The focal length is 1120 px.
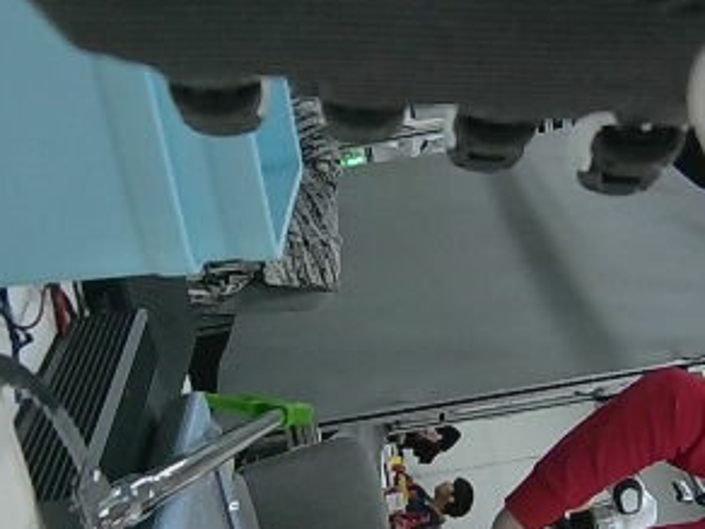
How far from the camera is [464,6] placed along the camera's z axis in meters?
0.087

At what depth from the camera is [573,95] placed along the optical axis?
9.6cm

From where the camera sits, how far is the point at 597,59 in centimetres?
9.2

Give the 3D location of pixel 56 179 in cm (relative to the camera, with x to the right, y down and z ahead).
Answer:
(-11.2, -3.1, 43.1)

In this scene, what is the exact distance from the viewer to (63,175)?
43.0cm

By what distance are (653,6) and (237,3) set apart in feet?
0.104

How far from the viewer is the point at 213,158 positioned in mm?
428

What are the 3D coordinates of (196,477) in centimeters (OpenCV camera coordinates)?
(-9.2, 12.6, 65.4)

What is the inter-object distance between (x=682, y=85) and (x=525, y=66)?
0.013 metres

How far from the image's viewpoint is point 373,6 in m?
0.088

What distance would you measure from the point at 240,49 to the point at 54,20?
15 millimetres

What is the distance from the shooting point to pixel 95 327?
0.786 meters

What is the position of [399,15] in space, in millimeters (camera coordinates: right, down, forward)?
(4, -19, 89)

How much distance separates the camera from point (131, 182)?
428mm

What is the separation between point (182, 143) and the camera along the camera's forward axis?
0.428 metres

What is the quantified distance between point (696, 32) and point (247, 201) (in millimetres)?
353
